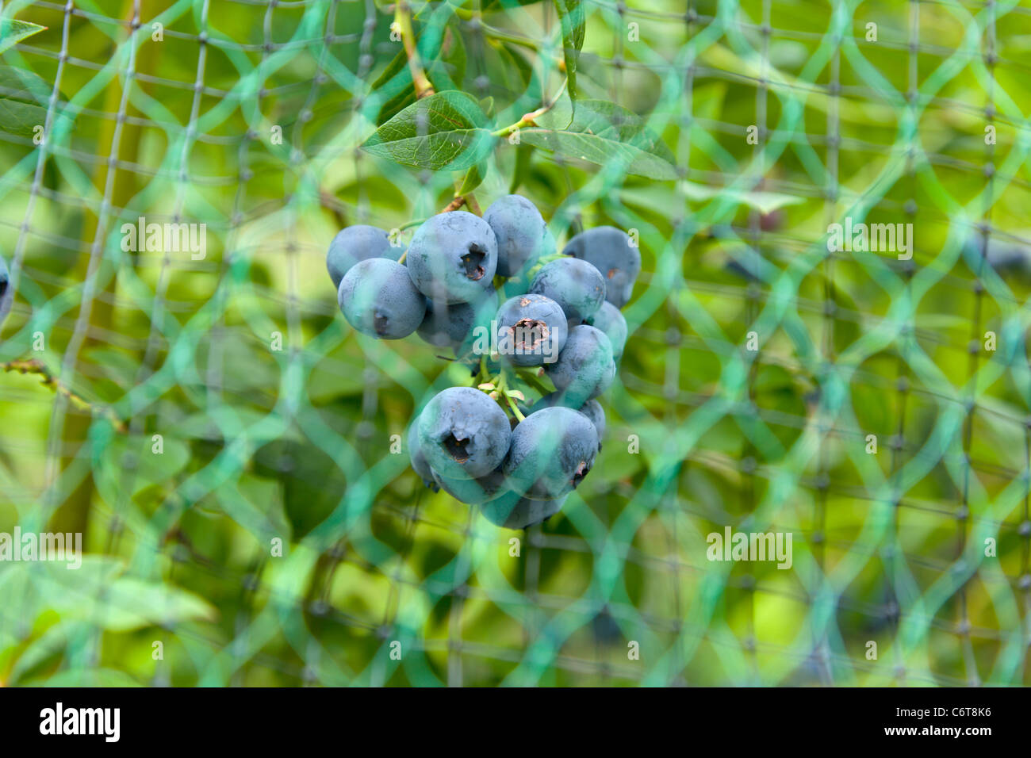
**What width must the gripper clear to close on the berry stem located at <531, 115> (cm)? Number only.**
0.2

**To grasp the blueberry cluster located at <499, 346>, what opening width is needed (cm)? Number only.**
5.0

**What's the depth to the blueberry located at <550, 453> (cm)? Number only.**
16.8

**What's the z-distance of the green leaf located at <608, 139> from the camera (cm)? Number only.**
18.6

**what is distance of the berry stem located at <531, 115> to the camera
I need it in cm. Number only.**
18.7

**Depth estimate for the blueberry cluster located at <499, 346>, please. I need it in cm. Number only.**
17.2

